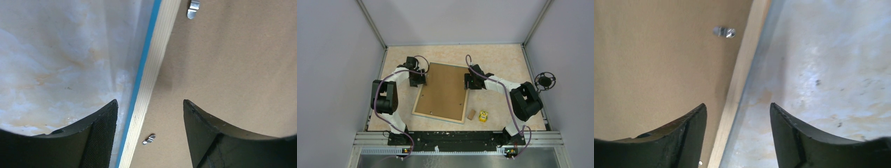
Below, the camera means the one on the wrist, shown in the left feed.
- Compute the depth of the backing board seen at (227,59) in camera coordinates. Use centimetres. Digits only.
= 16.8
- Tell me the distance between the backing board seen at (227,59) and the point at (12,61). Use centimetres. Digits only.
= 20.7
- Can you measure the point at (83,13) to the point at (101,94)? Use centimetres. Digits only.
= 8.0
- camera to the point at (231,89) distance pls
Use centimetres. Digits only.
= 19.3
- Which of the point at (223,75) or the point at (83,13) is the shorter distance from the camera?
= point at (83,13)
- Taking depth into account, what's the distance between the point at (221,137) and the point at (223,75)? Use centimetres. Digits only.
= 12.9
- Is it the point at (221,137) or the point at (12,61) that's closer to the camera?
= point at (221,137)
